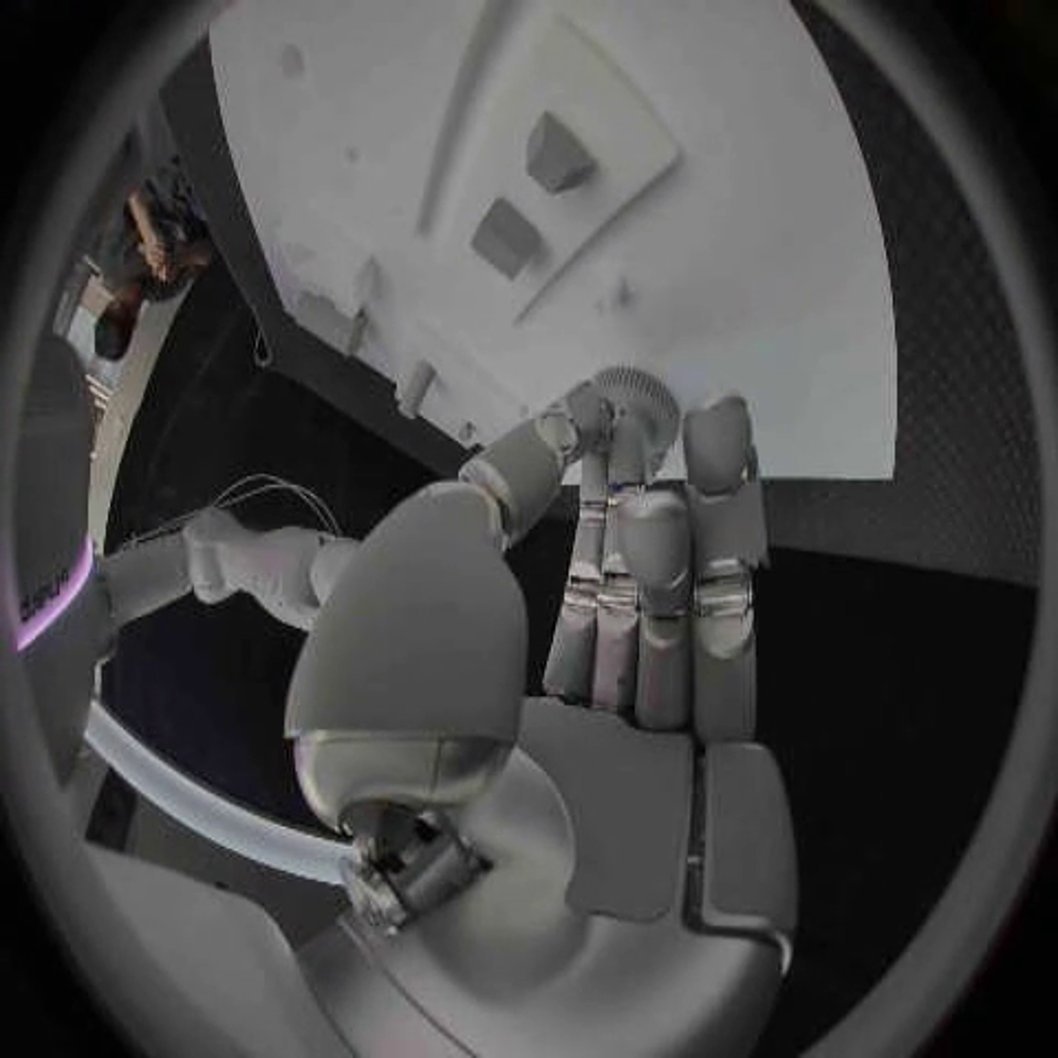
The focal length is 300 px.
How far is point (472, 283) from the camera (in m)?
0.14
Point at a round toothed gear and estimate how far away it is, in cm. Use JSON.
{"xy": [633, 391], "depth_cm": 14.7}
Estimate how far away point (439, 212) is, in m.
0.11
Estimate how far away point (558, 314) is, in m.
0.14
